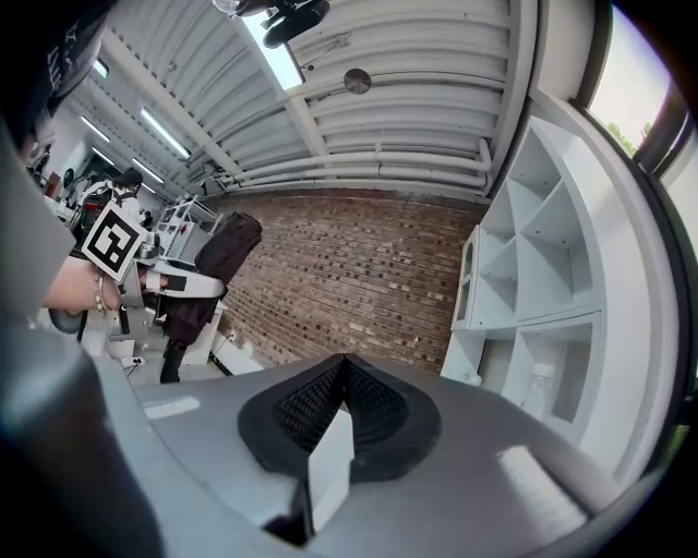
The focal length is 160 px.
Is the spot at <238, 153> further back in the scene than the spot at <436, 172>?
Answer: Yes
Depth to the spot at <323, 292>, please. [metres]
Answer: About 1.43 m
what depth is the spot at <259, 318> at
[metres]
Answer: About 1.52 m
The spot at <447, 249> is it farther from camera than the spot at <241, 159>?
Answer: No
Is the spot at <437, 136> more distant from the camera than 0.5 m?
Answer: Yes
